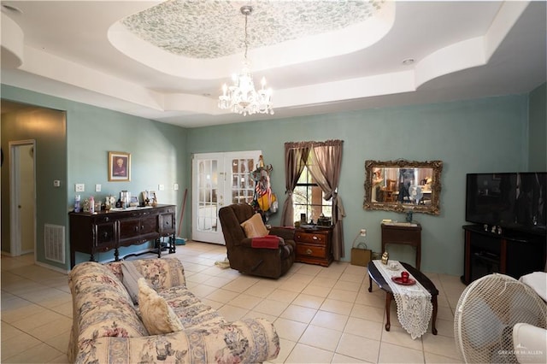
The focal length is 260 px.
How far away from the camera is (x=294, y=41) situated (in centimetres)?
332

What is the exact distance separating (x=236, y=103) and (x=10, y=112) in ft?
15.7

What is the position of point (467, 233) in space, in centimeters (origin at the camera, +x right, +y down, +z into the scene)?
(272, 72, 367)

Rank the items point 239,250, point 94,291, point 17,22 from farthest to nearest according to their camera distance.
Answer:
1. point 239,250
2. point 17,22
3. point 94,291

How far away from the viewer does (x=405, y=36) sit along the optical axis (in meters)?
2.67

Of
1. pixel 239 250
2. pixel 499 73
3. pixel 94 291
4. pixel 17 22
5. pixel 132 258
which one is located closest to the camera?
pixel 94 291

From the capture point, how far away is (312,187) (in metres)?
4.98

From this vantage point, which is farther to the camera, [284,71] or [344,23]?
[284,71]

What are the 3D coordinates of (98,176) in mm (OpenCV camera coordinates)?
(-2937, -93, 4414)

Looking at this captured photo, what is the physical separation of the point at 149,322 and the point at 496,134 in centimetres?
479

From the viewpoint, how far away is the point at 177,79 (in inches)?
153

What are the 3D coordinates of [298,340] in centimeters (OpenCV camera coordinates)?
(23, 147, 244)

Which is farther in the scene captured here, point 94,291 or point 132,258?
point 132,258

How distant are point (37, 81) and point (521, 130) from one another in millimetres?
6462

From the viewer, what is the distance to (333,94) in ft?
13.1

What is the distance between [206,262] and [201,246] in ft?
4.04

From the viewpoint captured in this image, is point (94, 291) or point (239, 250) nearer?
point (94, 291)

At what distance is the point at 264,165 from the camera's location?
5285 millimetres

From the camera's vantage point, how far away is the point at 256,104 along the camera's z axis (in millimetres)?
2898

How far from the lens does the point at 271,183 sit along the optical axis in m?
5.29

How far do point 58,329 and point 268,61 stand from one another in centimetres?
379

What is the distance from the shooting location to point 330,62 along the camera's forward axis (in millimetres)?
3311

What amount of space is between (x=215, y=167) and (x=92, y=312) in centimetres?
482
